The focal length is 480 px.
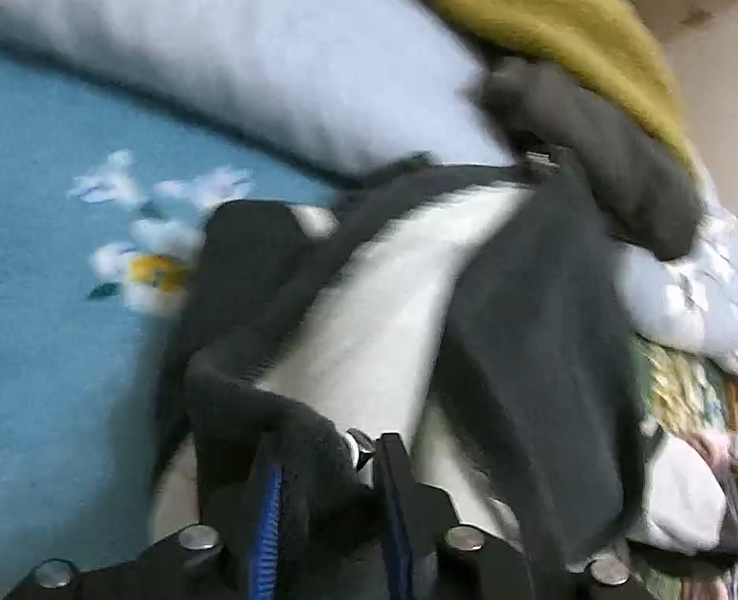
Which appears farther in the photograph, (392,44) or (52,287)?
(392,44)

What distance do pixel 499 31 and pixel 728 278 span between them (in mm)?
813

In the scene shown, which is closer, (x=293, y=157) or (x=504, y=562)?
(x=504, y=562)

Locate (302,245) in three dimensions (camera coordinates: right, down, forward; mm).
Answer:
(-27, -22, 196)

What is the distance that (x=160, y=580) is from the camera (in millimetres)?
59

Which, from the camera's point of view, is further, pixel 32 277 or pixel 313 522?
pixel 32 277

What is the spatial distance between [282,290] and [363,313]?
0.100 ft

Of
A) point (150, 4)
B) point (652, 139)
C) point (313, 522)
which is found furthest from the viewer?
point (652, 139)

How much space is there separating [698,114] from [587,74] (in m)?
2.38

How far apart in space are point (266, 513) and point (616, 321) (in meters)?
0.25

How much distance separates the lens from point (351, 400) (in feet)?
0.48

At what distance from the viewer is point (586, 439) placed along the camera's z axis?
0.757ft

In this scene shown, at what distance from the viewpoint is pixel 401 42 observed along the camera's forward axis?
0.31 m

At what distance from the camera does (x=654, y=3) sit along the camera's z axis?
7.266ft

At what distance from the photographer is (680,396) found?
24.42 inches

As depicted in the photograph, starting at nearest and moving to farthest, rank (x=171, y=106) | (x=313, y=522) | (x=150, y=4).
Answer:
1. (x=313, y=522)
2. (x=150, y=4)
3. (x=171, y=106)

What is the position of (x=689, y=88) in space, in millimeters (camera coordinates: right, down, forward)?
(1777, -1153, 2020)

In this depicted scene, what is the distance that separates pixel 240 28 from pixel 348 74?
7.1cm

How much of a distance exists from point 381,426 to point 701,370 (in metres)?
0.89

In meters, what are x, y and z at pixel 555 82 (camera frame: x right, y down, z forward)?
(0.151, -0.171, 0.334)

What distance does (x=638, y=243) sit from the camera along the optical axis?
0.40 metres

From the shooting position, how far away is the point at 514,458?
0.18 meters

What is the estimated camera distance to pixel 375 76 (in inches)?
10.89
